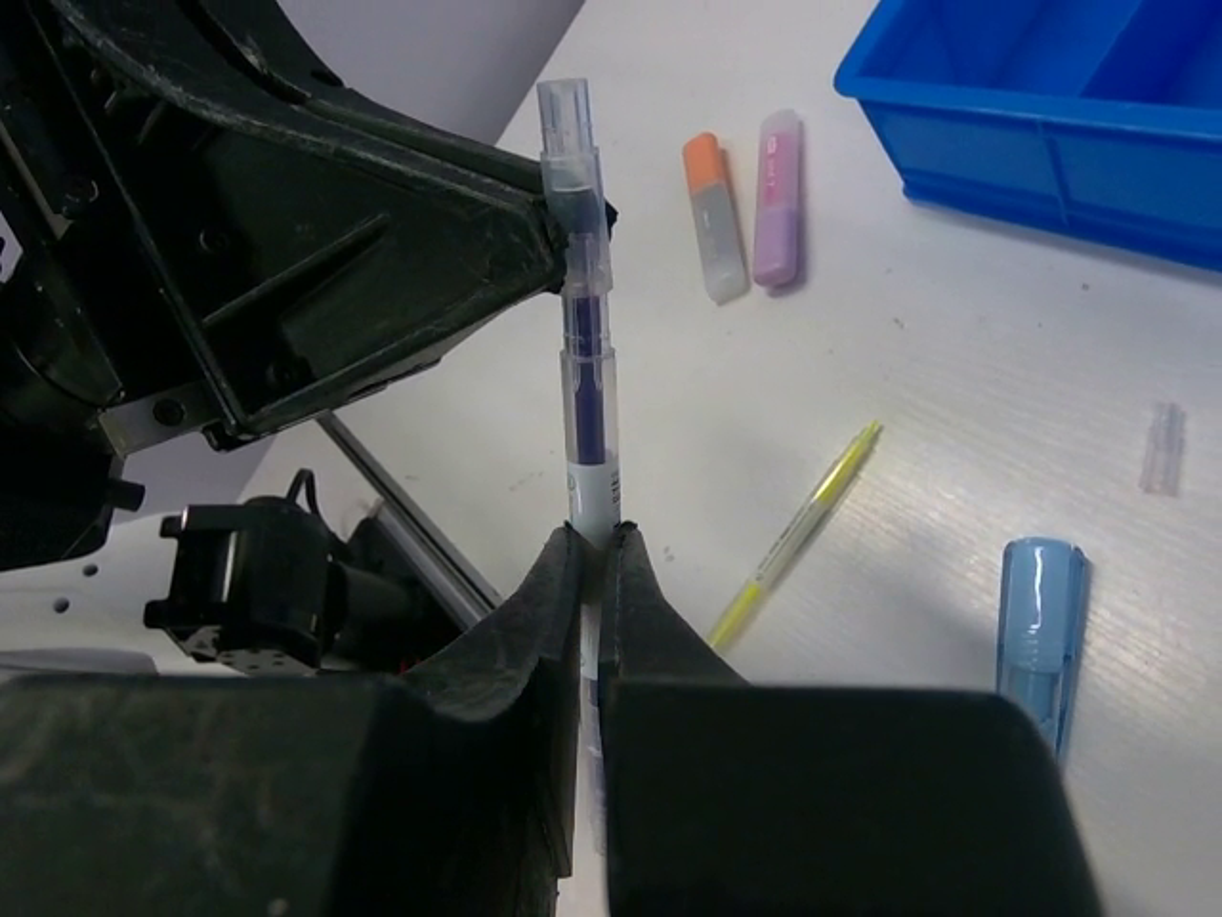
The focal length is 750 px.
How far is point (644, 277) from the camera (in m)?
0.472
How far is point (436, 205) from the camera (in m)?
0.128
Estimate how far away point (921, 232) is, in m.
0.363
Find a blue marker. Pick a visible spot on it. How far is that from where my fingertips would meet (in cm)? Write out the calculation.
Where the fingertips would meet: pixel (598, 549), depth ≈ 14.9 cm
Blue marker: pixel (1041, 621), depth ≈ 26.4 cm
Forward = object depth - fingertip depth = 26.4 - 14.9 = 11.5 cm
Right of the fingertips ≈ 15.3 cm
Down from the fingertips ≈ 4.1 cm
Distance = √(forward² + right² + down²) = √(11.5² + 15.3² + 4.1²) = 19.6 cm
